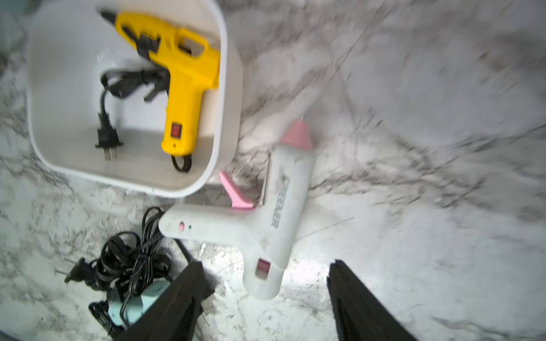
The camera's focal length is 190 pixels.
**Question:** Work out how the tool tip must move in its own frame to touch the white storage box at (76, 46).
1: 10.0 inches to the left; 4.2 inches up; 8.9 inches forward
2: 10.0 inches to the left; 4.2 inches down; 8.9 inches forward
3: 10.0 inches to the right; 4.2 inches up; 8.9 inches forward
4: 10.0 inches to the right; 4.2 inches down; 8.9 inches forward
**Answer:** 1

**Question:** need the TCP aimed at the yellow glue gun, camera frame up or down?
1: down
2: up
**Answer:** 2

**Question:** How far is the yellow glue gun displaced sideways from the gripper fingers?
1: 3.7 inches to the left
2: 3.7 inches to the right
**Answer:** 1

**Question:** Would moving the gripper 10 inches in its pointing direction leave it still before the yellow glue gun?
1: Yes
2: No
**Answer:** 2

